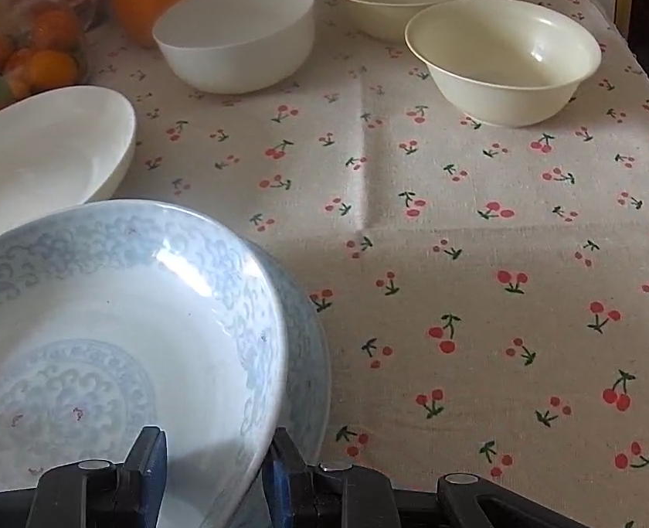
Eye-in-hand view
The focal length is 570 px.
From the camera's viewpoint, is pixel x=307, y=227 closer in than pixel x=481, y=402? No.
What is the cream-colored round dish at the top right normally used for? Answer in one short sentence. It is normally used for holding or serving food.
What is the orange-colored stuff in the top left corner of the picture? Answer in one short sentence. It looks like orange fruit, some of it in a clear plastic bag.
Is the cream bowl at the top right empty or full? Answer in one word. Empty
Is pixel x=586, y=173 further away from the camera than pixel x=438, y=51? No.
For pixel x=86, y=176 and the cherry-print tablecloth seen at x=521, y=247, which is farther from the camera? pixel x=86, y=176
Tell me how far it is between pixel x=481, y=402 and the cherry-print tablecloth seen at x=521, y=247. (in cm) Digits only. 8.1
